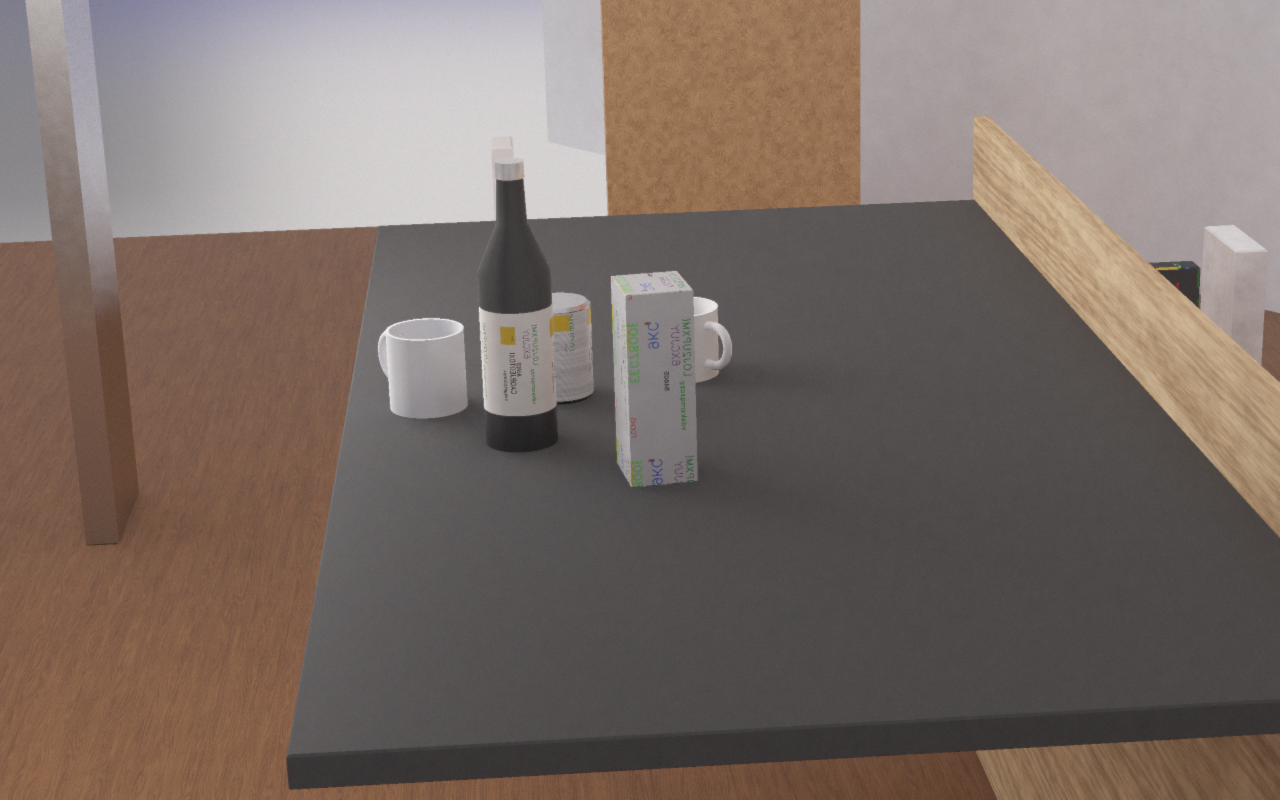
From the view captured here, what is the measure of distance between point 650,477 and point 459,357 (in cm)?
33.3

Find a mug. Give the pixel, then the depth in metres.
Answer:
[425, 367], 2.496 metres

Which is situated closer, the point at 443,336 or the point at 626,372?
the point at 626,372

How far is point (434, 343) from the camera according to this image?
249.0 centimetres

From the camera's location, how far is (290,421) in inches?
207.10

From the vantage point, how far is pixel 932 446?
2.38 m

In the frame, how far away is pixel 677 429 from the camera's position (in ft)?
7.48

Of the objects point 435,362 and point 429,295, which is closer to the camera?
point 435,362

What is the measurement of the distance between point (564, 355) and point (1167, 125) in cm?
383.3

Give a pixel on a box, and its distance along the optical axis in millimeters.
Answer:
[654, 378], 2258 millimeters

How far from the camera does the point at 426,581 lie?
6.802ft

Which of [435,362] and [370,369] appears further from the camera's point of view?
[370,369]

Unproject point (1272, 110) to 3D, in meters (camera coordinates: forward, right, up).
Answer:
(5.742, 1.577, 0.722)

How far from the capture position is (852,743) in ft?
5.84

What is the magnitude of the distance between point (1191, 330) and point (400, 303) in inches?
41.82

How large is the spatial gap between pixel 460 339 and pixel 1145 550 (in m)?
0.81

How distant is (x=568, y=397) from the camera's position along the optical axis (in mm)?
2541

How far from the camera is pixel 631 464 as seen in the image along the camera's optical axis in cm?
228.0

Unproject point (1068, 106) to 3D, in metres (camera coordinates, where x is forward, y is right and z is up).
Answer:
(6.254, 1.163, 0.797)
